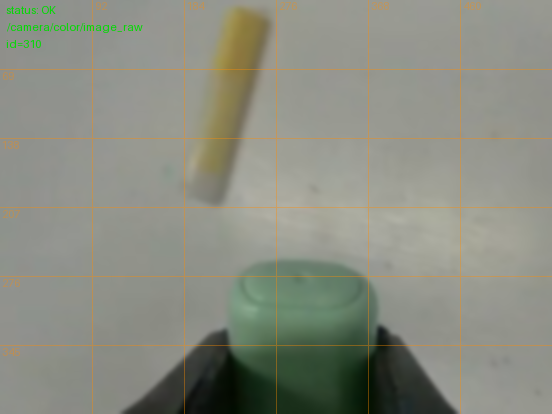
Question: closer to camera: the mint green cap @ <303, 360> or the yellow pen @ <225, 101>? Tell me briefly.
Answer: The mint green cap is closer to the camera.

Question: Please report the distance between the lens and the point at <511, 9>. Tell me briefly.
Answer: 441 millimeters from the camera.

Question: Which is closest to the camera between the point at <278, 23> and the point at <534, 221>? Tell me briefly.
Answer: Should be the point at <534, 221>.

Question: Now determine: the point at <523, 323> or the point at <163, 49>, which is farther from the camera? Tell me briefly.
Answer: Farther: the point at <163, 49>

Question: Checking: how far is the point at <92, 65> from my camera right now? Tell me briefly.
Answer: Around 565 millimeters.

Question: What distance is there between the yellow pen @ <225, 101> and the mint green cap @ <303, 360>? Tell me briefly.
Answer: Straight line: 389 millimeters.

